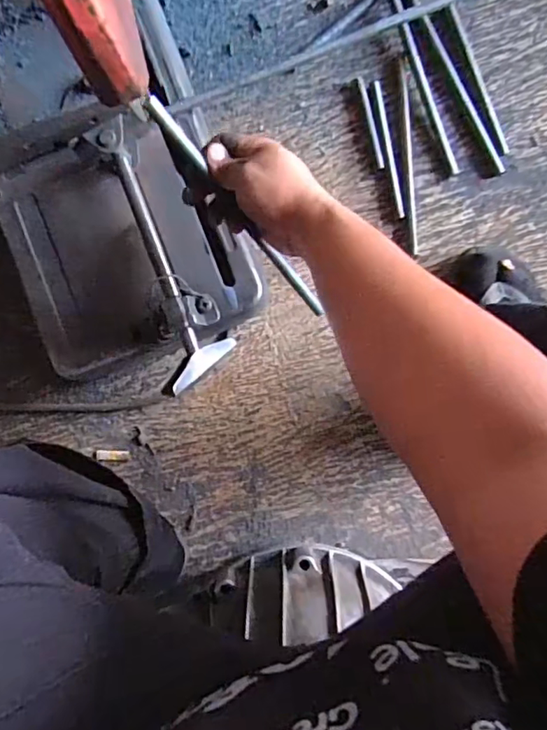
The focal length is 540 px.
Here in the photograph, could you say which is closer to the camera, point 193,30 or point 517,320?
point 517,320

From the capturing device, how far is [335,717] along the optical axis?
0.211 m

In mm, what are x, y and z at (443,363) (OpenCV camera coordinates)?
(91, -1, 295)

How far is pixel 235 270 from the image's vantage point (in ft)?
1.937

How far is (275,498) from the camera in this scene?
66.5cm

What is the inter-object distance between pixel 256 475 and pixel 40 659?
1.238ft

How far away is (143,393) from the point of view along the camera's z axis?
662 millimetres

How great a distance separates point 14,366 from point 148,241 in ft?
0.856

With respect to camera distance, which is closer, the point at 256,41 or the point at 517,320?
the point at 517,320

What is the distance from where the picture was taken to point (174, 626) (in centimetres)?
47.4

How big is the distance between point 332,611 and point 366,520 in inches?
4.94

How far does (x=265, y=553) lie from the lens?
2.151 feet

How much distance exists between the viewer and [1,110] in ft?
1.927

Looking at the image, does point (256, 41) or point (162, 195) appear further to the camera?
point (256, 41)

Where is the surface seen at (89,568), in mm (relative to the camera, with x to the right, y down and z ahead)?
(-163, 179, 471)

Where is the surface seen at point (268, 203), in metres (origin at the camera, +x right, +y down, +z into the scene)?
(-0.004, -0.124, 0.408)

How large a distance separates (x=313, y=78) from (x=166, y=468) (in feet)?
1.676

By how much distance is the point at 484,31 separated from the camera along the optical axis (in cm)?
64.0

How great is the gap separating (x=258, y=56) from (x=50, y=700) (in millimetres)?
670

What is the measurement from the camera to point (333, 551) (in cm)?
65.5

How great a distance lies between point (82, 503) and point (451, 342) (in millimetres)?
369

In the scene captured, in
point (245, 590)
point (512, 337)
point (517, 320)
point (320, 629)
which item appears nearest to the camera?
point (512, 337)

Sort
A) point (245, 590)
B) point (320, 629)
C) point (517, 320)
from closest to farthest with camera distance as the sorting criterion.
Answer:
point (517, 320), point (320, 629), point (245, 590)
